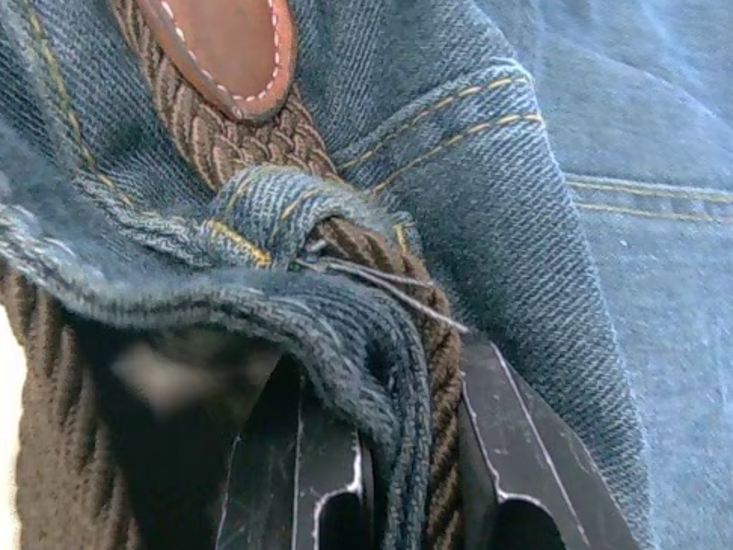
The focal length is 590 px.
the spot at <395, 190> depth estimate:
11 centimeters.
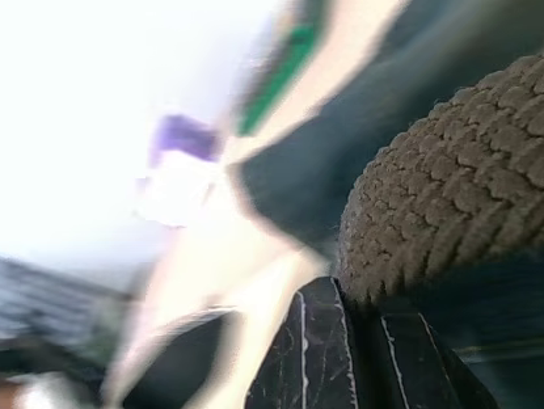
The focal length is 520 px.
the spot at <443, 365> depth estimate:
6 centimeters.
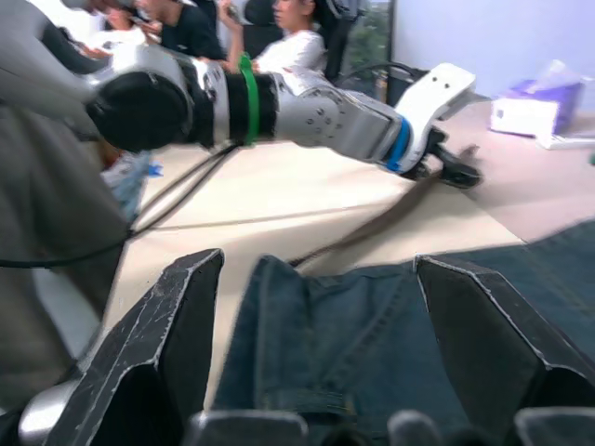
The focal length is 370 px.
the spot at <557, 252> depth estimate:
31 centimeters.
